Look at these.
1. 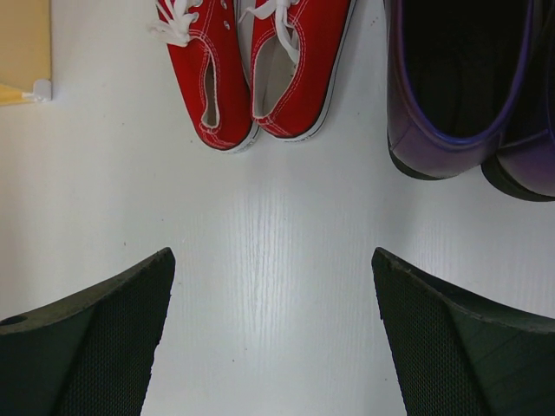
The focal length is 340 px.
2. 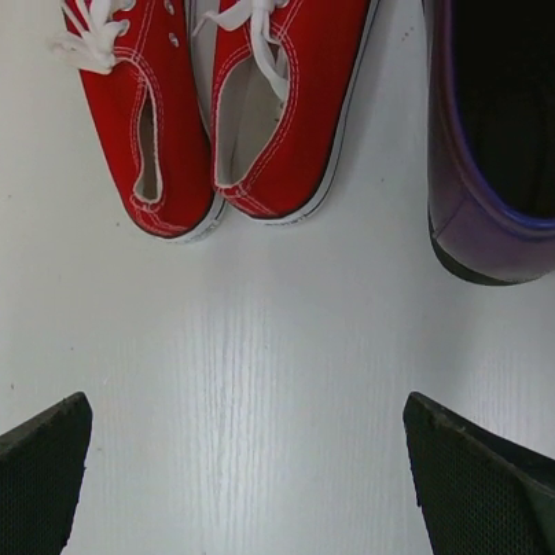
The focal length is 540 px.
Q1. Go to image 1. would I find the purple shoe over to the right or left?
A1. right

